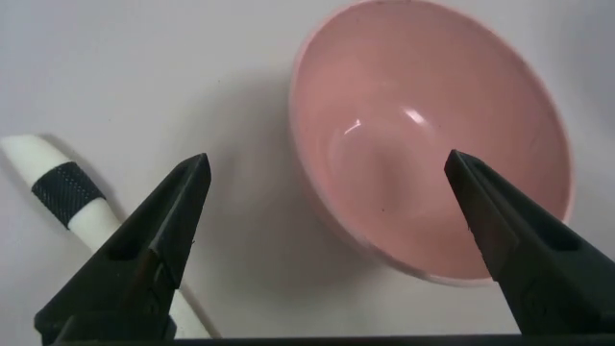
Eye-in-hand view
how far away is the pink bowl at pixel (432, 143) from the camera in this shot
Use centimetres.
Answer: 21.8 cm
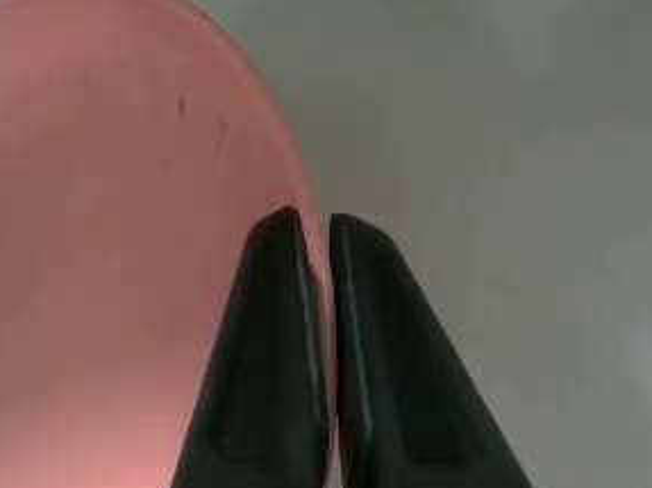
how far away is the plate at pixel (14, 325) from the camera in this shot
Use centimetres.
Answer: 17.7 cm
